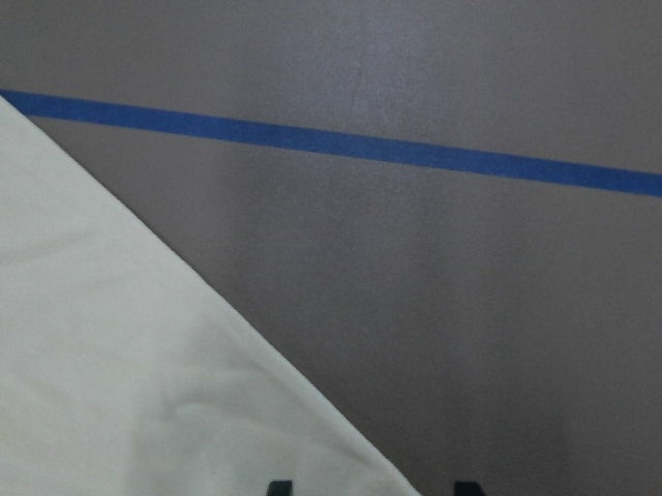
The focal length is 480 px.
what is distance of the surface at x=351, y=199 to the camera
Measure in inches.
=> 7.3in
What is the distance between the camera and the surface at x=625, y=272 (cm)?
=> 18.1cm
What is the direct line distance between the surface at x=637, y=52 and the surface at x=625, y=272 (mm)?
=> 102mm
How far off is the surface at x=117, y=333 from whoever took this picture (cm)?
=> 16.8cm
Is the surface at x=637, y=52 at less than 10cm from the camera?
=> no
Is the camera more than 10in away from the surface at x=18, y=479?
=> no
